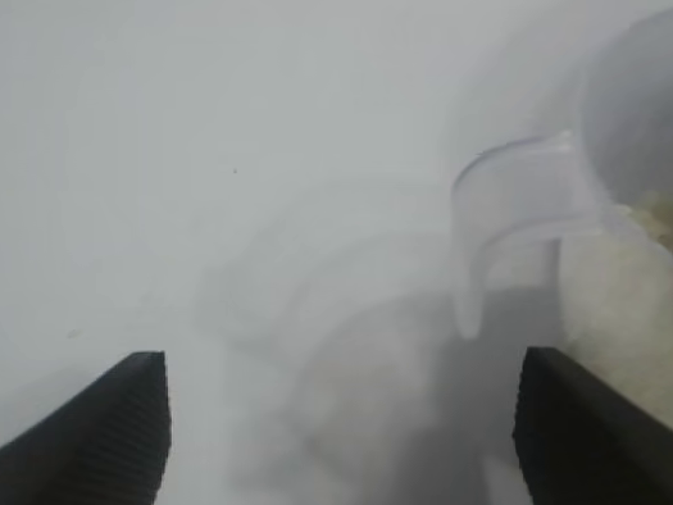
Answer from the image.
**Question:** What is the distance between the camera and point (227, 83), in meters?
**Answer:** 0.239

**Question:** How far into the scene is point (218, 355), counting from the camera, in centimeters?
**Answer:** 17.7

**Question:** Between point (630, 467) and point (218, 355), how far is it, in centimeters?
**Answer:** 11.7

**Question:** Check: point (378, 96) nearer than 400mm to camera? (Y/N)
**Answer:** Y

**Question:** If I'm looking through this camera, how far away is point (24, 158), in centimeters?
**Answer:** 23.2

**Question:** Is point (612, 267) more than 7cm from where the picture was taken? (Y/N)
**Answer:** Y

